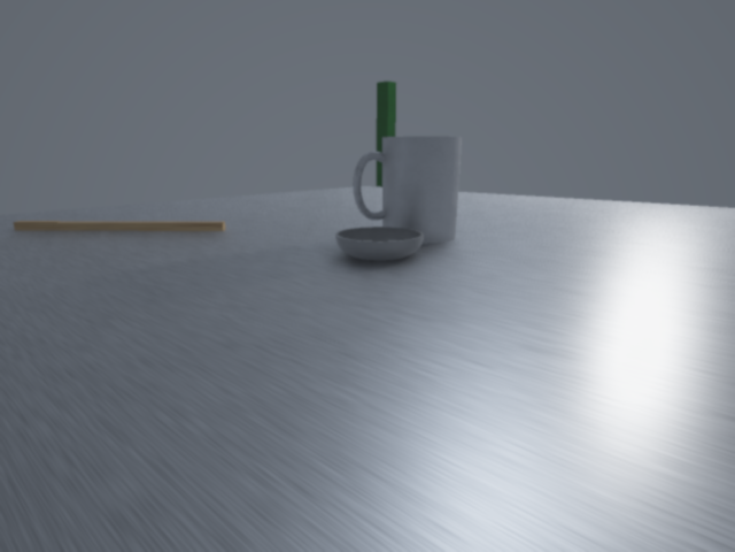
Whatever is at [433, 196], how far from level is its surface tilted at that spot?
89 deg

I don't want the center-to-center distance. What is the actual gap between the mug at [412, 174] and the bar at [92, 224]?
7.7 inches

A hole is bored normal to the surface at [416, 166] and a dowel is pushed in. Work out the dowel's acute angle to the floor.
1 deg

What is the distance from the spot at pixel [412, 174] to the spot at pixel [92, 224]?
17.6 inches

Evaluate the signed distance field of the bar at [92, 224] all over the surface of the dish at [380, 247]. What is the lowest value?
8.3 inches

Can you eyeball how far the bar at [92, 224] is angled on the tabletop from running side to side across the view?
1 deg

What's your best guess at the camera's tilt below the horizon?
15 deg

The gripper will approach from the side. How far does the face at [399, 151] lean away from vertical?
0 deg

